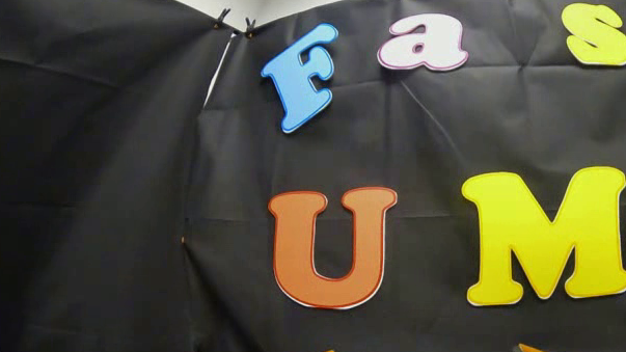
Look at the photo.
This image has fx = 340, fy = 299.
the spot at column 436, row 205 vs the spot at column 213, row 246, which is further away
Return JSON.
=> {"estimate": "spot at column 213, row 246"}
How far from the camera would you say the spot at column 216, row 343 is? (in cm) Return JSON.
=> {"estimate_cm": 70}
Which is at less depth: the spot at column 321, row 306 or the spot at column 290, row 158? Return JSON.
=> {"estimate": "spot at column 321, row 306"}
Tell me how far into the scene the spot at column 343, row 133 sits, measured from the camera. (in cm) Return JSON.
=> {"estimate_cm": 69}
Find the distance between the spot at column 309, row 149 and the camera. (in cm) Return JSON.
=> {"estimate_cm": 71}
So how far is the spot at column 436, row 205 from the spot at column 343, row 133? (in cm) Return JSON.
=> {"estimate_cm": 26}
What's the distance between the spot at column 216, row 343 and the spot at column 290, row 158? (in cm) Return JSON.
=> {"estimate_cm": 54}
